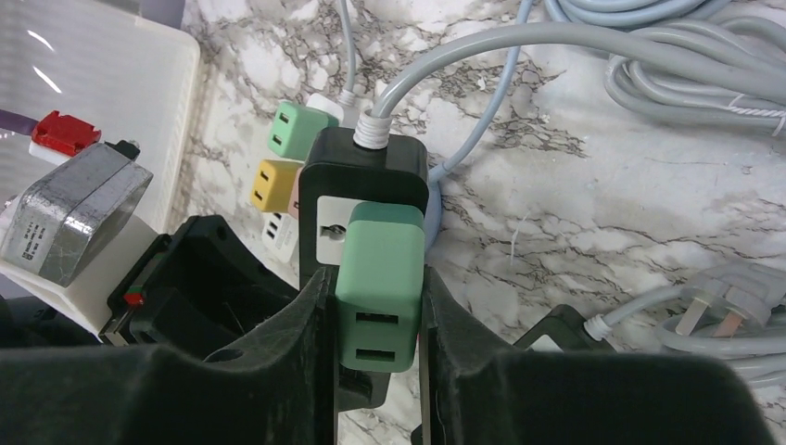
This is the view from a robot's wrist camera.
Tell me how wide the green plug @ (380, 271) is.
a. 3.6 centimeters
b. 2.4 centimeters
b
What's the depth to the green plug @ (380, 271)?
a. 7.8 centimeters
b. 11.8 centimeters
b
